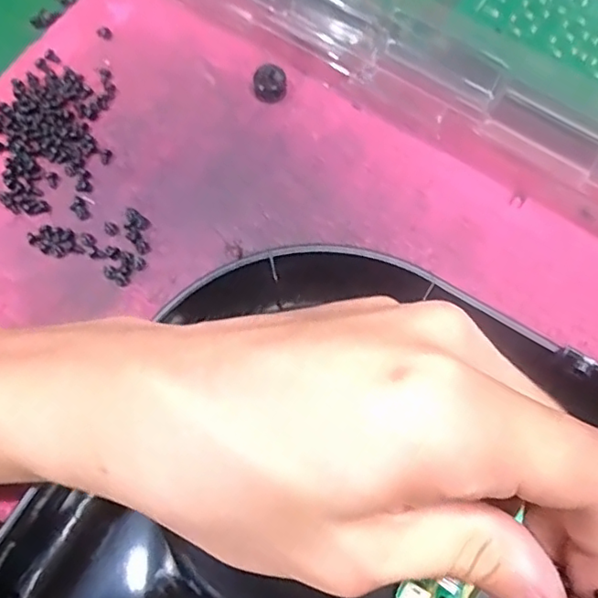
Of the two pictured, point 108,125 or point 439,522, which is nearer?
point 439,522

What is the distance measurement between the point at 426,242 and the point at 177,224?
0.106 m

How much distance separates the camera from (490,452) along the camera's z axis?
4.31 inches

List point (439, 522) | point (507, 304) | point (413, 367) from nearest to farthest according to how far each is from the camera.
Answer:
point (413, 367), point (439, 522), point (507, 304)

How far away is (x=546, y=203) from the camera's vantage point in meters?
0.251

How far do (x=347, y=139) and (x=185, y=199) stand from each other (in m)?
0.076

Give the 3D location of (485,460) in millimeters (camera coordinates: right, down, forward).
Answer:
(35, 30, 109)

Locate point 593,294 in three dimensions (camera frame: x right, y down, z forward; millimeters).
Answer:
(121, -2, 243)

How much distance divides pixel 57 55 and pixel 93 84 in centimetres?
2.4

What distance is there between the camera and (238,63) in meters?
0.272

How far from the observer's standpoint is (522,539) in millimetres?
136

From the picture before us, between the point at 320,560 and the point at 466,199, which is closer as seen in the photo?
the point at 320,560

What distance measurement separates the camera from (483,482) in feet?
0.364

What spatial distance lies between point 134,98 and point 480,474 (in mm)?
225

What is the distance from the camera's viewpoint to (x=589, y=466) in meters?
0.117

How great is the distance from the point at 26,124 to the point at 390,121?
16.0 cm

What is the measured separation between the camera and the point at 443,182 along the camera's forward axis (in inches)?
10.04

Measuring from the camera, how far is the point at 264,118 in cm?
26.5

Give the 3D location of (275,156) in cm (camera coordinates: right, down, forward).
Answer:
(-1.0, -6.2, 25.9)

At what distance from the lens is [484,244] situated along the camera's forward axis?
0.249 meters

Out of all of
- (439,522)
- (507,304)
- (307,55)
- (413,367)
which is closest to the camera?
(413,367)

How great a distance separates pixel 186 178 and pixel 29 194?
0.066 metres

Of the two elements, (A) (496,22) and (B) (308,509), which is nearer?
(B) (308,509)
